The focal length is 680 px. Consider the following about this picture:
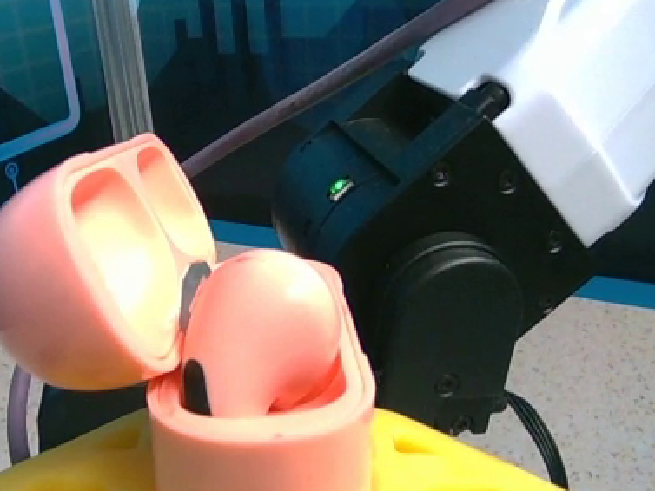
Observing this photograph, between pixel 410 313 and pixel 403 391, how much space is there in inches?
0.84

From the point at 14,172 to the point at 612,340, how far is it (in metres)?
0.617

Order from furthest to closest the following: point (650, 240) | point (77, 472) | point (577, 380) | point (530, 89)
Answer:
1. point (650, 240)
2. point (577, 380)
3. point (530, 89)
4. point (77, 472)

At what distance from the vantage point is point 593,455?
1.598 ft

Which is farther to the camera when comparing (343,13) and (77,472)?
(343,13)

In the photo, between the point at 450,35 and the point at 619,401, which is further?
the point at 619,401

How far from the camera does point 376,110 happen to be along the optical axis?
0.197 meters

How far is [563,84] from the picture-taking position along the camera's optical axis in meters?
0.159

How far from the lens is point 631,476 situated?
0.469m

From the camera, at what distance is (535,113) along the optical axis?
0.158m

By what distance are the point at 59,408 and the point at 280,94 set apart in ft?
2.097

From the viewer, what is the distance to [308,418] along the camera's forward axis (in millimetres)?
57

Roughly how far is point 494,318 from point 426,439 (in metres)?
0.084

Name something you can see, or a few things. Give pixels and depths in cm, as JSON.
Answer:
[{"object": "lid", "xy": [77, 262], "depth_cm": 5.1}]

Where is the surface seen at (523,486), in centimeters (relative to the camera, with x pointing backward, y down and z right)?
(-7.1, 2.4, 1.9)

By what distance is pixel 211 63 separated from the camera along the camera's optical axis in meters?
0.791

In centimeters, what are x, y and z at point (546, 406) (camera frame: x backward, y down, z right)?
(-53.1, 12.0, 16.2)

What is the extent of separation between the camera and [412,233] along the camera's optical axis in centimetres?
16.2
